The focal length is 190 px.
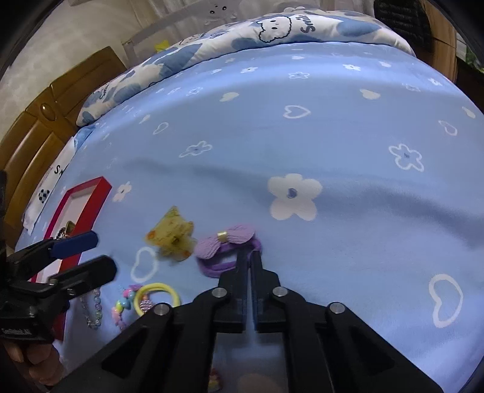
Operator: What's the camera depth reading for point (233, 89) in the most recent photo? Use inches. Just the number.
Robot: 12.3
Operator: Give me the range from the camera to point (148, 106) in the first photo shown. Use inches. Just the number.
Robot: 18.3
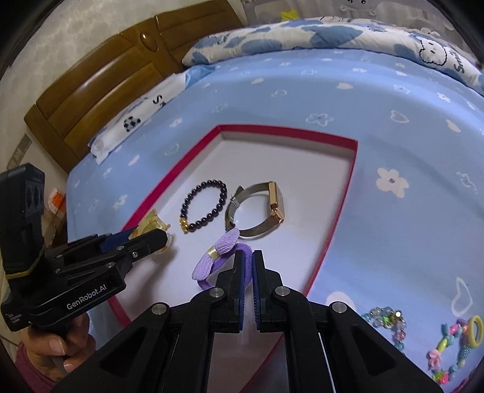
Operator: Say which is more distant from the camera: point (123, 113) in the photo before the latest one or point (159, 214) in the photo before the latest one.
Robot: point (123, 113) in the photo before the latest one
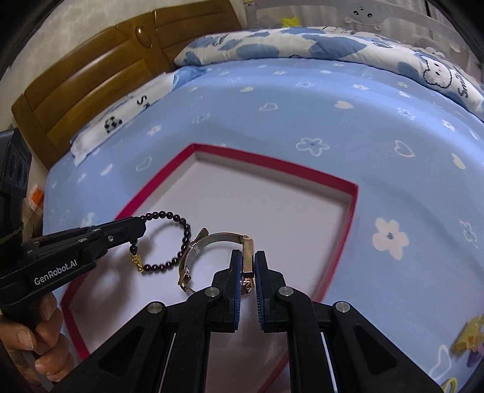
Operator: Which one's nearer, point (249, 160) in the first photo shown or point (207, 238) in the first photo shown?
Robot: point (207, 238) in the first photo shown
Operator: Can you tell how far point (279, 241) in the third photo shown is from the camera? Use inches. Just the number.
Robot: 6.2
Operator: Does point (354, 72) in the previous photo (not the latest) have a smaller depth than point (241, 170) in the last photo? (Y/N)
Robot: N
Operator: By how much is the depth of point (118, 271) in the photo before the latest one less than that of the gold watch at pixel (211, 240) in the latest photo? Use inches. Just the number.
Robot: 2.6
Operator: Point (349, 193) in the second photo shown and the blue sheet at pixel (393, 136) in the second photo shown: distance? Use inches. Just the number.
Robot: 5.1
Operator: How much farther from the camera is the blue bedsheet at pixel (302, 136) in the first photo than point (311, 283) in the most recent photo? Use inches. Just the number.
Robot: 2.2
